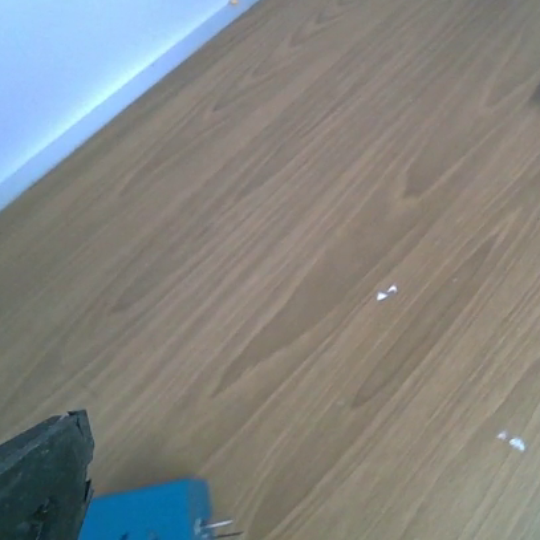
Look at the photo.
> What two moves in the plane normal to the approach direction would put the TCP in line with the blue plug seen at (x=143, y=528)?
[A] right 87mm, up 148mm
[B] right 87mm, down 148mm
[C] left 87mm, down 148mm
[D] left 87mm, up 148mm
C
> Question for the scene: gripper goes 200mm ahead in its facing direction — is the blue plug seen at (x=143, y=528) still beyond it?
[A] Yes
[B] No
B
